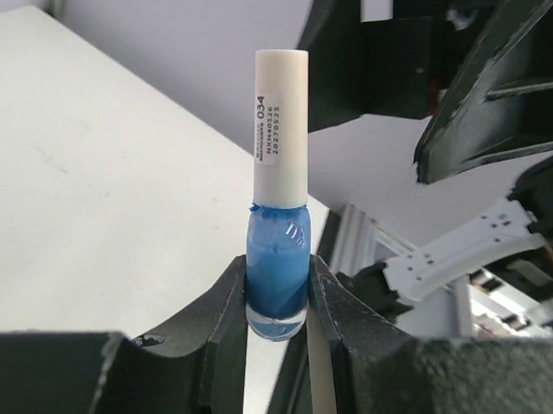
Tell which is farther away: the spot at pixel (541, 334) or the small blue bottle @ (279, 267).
The spot at pixel (541, 334)
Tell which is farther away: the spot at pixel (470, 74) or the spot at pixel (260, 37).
The spot at pixel (260, 37)
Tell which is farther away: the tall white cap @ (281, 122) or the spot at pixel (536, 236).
The spot at pixel (536, 236)
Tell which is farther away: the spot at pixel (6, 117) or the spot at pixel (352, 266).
The spot at pixel (352, 266)
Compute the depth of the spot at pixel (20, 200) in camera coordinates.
Around 512 millimetres
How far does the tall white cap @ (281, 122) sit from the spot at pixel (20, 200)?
Around 525 millimetres
